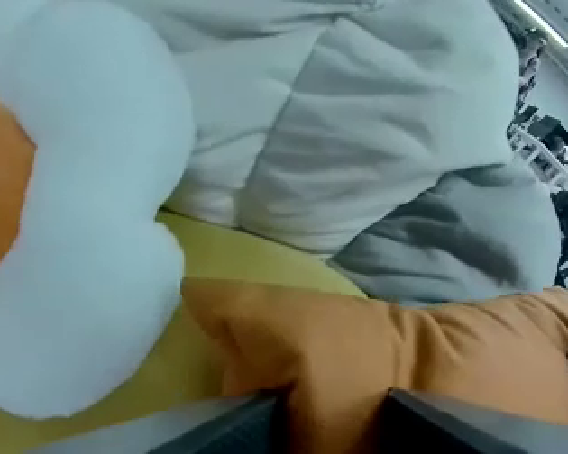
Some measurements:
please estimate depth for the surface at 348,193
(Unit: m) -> Roughly 0.230 m
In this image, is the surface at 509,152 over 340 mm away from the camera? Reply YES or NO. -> NO
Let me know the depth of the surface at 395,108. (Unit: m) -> Roughly 0.169 m
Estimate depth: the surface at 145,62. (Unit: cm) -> Roughly 14.9 cm
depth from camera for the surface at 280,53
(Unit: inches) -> Roughly 6.9 in
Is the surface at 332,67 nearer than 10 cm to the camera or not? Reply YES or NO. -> NO
